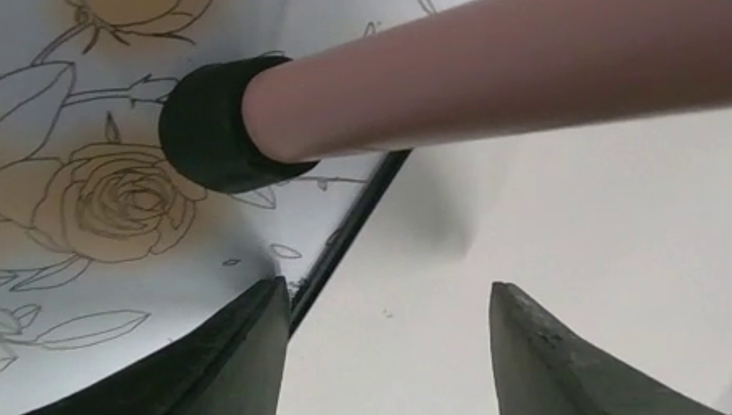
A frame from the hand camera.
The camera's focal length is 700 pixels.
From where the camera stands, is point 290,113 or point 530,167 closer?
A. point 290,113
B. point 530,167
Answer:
A
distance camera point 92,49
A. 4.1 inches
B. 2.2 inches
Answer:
A
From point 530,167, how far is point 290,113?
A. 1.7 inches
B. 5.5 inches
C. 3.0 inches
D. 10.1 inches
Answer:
C
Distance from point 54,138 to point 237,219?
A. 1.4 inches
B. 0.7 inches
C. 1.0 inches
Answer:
A
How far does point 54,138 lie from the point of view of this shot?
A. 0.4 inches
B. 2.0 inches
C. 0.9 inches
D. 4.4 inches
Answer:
D
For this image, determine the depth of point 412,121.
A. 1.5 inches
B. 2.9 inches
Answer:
B
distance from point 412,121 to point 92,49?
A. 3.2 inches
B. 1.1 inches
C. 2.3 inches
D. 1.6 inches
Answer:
C
